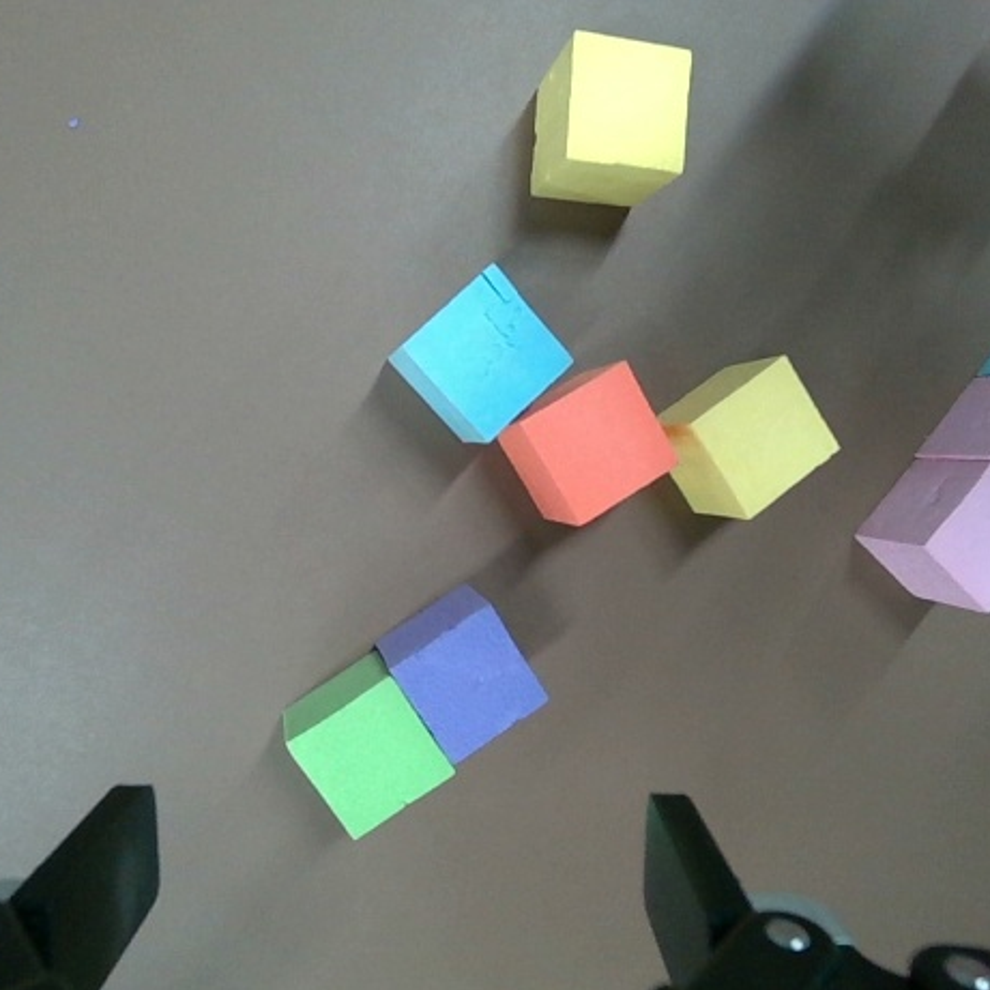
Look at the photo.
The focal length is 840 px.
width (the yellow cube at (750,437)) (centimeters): 8.4
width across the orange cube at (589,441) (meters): 0.080
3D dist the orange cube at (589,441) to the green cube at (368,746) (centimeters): 18.2
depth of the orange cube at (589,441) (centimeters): 40.7
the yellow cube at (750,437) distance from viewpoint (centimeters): 42.3
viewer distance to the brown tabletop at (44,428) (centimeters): 41.5
